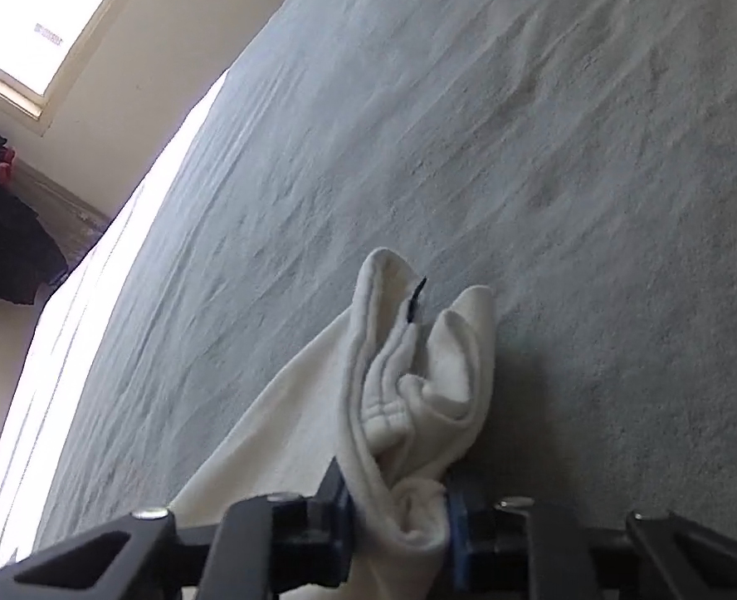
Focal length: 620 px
- lens-to-point 353,264 distance: 13.5 inches
- point 144,332 or point 728,398 nearer camera: point 728,398
- point 684,506 minus point 621,548 depth: 2.1 inches
- point 115,206 depth (from camera): 104.9 inches
- distance from point 621,548 to point 684,506: 2.8 inches
- estimated depth of point 329,530: 3.9 inches
